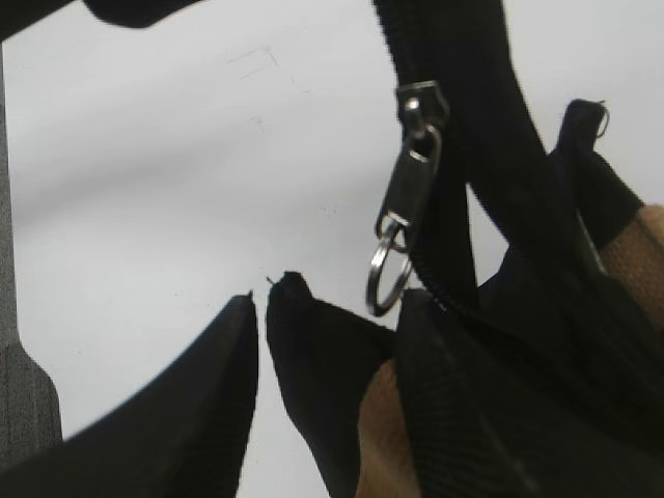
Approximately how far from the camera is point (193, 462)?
0.210ft

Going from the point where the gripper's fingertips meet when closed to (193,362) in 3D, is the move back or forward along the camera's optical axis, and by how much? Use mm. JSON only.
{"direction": "back", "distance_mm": 34}

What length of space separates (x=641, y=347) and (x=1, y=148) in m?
0.50

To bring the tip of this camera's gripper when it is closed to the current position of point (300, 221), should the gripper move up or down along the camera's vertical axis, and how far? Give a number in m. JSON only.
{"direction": "up", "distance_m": 0.031}

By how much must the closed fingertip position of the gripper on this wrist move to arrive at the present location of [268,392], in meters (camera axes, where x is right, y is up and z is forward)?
(-0.039, -0.073, 0.189)

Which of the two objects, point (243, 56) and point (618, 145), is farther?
point (243, 56)

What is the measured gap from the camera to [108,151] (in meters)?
0.42

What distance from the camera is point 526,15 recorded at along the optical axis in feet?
1.25

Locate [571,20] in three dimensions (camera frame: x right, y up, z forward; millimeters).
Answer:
(171, 151, 370)

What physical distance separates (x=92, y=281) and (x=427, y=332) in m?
0.33

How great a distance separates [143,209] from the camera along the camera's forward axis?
0.38 meters

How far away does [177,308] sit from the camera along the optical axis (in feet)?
1.13

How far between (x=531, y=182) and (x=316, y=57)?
0.34 meters

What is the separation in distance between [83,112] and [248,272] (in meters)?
0.23

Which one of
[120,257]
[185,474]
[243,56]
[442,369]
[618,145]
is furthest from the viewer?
[243,56]

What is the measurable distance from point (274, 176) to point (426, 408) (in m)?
0.29

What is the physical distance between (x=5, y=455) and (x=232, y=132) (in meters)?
0.26

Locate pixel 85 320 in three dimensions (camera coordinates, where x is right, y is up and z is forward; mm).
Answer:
(-171, -62, 352)

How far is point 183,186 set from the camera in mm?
386

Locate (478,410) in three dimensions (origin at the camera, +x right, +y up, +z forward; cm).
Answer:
(2.1, -2.6, 7.4)

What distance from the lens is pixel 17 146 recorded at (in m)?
0.45

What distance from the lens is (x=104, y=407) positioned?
1.054 feet

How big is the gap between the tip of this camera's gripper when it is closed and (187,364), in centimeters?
4.2

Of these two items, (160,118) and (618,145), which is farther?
(160,118)

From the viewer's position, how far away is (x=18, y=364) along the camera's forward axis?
1.140 ft

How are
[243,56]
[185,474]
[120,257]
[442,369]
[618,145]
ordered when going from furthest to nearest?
[243,56]
[120,257]
[618,145]
[442,369]
[185,474]

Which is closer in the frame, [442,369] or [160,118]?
[442,369]
